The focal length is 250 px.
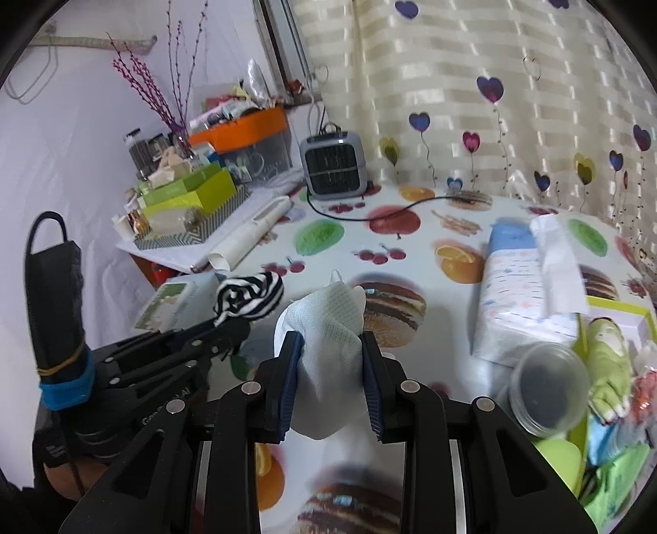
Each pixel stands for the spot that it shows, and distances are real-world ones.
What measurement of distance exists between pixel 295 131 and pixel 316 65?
27.9cm

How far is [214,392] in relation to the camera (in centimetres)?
23.0

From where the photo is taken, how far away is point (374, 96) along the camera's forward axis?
1.508 ft

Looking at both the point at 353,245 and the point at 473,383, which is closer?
the point at 473,383

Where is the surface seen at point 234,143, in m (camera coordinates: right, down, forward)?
(-0.244, -0.350, 0.574)

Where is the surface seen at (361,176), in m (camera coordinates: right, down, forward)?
(0.067, -0.189, 0.452)

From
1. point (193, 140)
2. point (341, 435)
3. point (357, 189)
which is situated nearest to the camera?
point (341, 435)

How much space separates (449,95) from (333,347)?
56.0 cm

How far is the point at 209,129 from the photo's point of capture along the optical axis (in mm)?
560

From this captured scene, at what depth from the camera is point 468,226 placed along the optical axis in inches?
13.33

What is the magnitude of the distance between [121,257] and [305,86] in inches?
38.22

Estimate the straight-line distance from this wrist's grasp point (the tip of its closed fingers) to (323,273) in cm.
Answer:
20.6

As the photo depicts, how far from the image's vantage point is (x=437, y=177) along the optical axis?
509mm

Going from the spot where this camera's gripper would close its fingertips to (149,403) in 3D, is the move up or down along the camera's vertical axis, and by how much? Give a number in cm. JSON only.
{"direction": "down", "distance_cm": 2.2}

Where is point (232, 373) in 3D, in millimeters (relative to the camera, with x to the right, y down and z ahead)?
(-101, 105, 245)

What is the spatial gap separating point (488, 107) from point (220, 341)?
24.99 inches

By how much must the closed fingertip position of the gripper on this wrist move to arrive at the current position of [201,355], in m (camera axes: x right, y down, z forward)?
(-0.076, 0.012, 0.005)

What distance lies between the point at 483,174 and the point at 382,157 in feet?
0.817

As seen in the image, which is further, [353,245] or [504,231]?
[353,245]

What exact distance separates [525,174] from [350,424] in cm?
61.9

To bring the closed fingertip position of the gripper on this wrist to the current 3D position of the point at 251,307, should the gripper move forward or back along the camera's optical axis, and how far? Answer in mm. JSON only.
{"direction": "forward", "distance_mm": 49}

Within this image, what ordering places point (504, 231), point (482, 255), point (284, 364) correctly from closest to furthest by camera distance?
point (284, 364)
point (504, 231)
point (482, 255)

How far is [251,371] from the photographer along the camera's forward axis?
242mm

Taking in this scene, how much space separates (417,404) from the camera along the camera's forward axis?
0.068m

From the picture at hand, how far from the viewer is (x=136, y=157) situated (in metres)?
0.727

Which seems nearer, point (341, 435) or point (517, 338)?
point (517, 338)

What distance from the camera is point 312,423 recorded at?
0.351ft
